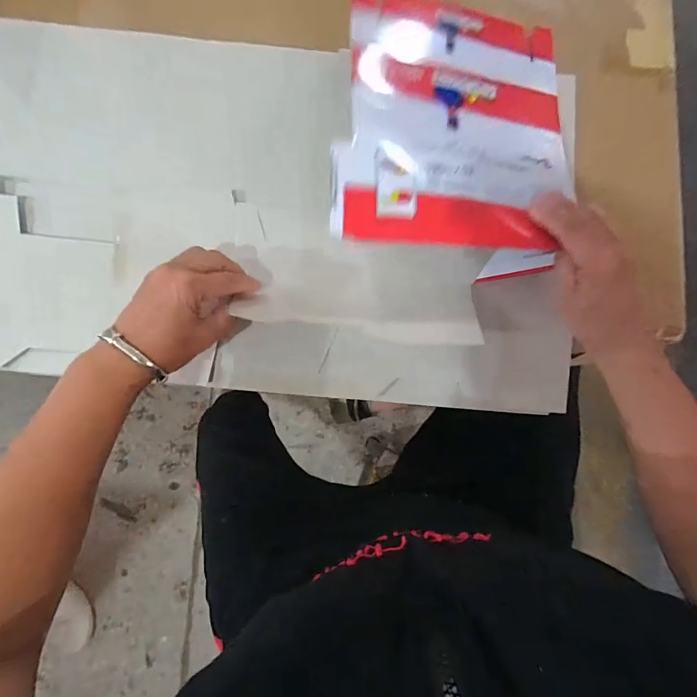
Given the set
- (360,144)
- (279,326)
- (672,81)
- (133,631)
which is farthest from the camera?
(133,631)

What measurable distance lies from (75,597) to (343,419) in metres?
0.812

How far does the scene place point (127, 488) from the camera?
3.384ft

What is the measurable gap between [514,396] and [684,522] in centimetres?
15.5

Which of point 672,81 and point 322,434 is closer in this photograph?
point 672,81

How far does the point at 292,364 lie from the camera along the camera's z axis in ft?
1.293

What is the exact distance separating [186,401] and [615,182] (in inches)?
39.58

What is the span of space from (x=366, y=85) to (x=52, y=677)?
139.7 centimetres

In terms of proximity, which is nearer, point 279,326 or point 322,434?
point 279,326

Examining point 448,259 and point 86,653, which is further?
point 86,653

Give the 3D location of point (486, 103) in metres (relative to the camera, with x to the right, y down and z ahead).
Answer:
(0.142, -0.253, 0.421)

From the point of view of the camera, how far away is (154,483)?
3.397ft

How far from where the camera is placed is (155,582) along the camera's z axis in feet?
3.240

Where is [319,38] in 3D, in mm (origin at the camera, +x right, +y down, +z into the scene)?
(-36, -375, 497)

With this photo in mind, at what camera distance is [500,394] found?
0.400 meters

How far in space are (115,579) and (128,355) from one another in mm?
984

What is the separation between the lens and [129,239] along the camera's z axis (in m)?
0.397

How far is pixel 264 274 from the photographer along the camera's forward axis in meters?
0.404

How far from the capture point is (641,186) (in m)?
0.434

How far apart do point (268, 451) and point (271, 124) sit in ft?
1.419

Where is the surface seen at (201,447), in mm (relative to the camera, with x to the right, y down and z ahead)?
(-230, 156, 637)

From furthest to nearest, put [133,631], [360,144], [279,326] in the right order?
[133,631]
[279,326]
[360,144]

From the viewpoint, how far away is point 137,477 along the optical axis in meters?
1.038
